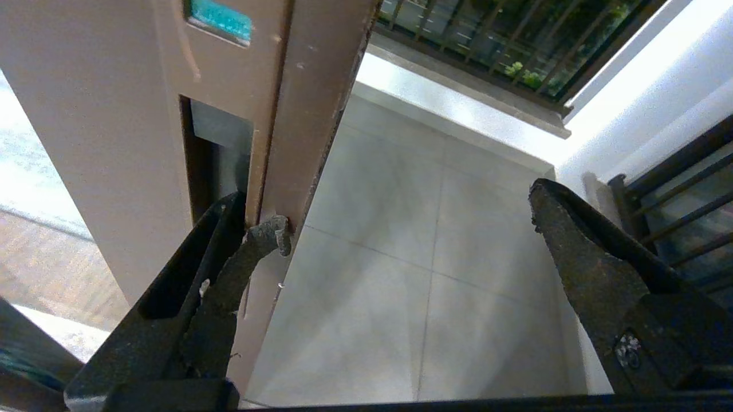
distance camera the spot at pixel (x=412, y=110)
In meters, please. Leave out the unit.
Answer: 1.66
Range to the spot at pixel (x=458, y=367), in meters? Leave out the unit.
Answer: 1.17
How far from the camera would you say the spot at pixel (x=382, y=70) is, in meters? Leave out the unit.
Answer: 1.60
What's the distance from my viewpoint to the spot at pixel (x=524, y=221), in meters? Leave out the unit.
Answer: 1.52
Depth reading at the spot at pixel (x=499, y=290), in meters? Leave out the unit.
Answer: 1.33
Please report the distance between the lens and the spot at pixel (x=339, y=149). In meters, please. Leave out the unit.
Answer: 1.41
